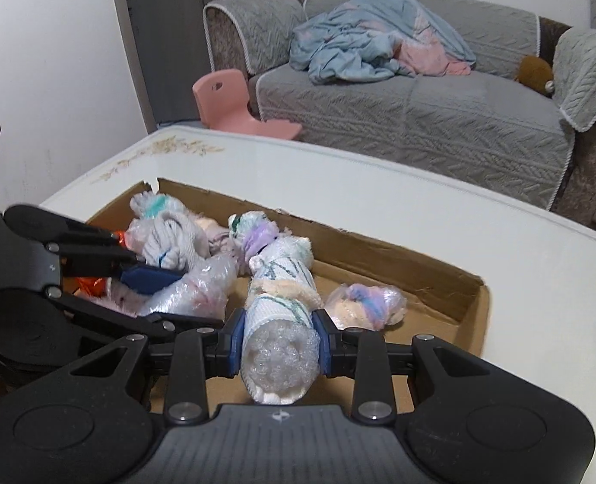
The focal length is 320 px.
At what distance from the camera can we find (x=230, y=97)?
109.2 centimetres

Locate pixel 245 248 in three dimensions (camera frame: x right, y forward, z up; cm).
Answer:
(-3.8, 22.9, -0.4)

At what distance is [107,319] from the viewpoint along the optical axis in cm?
13.4

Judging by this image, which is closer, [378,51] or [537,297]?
[537,297]

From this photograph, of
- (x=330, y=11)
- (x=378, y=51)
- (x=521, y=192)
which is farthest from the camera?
(x=330, y=11)

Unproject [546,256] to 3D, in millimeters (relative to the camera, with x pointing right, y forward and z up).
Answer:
(243, 243, -14)

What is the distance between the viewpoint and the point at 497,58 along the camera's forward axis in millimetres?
1022

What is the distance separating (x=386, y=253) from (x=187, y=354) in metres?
0.155

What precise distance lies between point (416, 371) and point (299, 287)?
7.0cm

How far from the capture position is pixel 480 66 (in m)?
1.089

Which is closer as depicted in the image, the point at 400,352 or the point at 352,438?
the point at 352,438

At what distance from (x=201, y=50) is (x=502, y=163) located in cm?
185.8

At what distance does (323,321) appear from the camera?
124 mm

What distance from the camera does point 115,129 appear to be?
1.228 meters

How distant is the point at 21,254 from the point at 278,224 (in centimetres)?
17.8

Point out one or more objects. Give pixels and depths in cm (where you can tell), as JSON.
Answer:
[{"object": "grey sofa", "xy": [412, 100], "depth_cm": 90.9}, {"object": "shallow cardboard box", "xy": [472, 307]}]

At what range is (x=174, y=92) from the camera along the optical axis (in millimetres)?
2011

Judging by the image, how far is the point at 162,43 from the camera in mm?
1732
